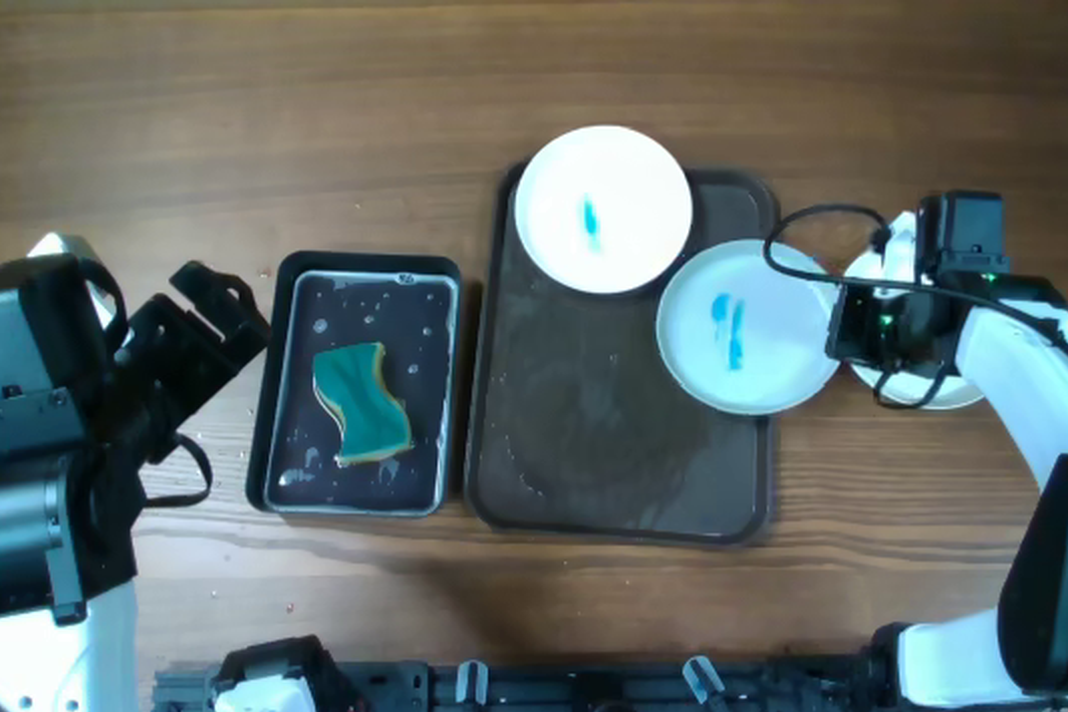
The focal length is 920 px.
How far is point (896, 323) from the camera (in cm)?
75.3
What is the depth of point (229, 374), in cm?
55.4
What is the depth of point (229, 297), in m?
0.559
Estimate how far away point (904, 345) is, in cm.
75.0
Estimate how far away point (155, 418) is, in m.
0.505
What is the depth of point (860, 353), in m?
0.800
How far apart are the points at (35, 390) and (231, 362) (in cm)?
13.8
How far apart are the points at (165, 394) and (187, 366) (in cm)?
3.5
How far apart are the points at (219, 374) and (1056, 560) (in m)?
0.469
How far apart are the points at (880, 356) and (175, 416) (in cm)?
57.0
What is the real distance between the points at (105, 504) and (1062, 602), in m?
0.450
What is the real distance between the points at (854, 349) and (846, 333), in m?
0.016
